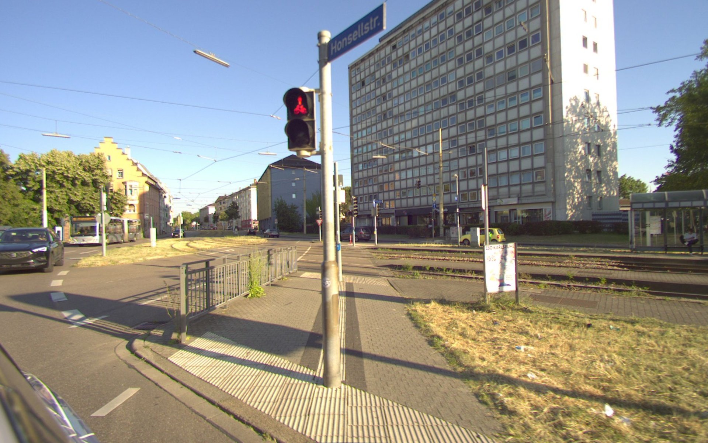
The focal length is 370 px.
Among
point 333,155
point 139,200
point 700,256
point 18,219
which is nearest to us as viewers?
point 333,155

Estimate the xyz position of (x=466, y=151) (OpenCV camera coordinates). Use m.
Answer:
(15.32, -8.63, 47.78)

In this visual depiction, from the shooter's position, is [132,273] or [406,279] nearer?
[406,279]

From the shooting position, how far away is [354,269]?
46.3ft

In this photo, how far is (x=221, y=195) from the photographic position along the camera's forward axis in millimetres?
43884

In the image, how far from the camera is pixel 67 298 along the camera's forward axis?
8229mm

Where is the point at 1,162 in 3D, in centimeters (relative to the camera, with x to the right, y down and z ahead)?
(-5460, -881, 5790)

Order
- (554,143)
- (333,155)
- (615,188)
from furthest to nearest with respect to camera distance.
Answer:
(615,188), (554,143), (333,155)

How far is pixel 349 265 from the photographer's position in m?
15.4

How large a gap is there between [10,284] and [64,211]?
204 feet

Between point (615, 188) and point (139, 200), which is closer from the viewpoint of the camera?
point (615, 188)

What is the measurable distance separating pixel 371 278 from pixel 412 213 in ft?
150

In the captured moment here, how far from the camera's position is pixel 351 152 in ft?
229

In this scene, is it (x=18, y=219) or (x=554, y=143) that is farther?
(x=18, y=219)

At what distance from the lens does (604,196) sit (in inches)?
1694

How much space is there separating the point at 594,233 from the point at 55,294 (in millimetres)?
36311

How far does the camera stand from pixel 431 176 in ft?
173

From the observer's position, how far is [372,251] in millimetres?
23213

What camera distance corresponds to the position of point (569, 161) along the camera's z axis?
38.6m

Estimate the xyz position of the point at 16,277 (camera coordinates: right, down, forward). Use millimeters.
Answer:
(-11003, 1822, 12173)

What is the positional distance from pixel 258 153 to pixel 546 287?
2699 cm

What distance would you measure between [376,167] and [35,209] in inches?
2209

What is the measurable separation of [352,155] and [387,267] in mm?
56566
